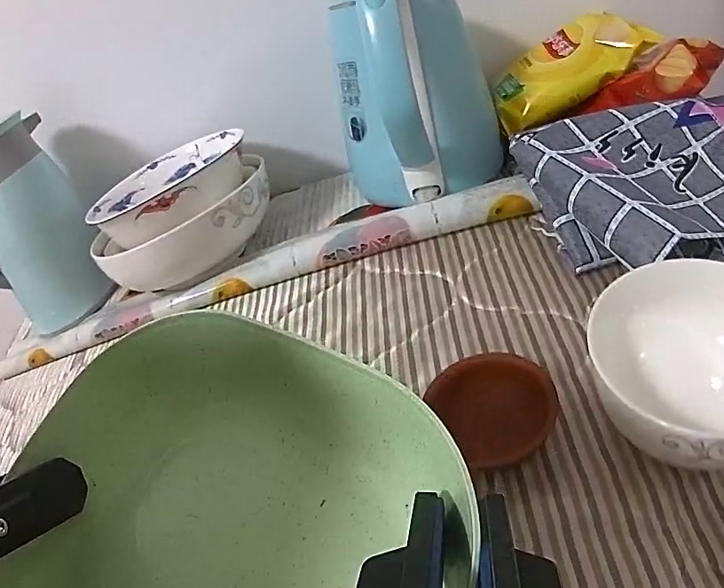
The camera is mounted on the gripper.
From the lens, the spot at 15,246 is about 50.4 centimeters away.
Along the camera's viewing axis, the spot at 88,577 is 14.3 centimeters out.
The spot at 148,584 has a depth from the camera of 14.3 centimeters.
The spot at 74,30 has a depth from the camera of 51.4 centimeters.
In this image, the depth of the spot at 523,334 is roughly 34.4 centimeters.
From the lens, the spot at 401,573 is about 8.6 centimeters away.
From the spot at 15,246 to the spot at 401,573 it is 57.8 centimeters.
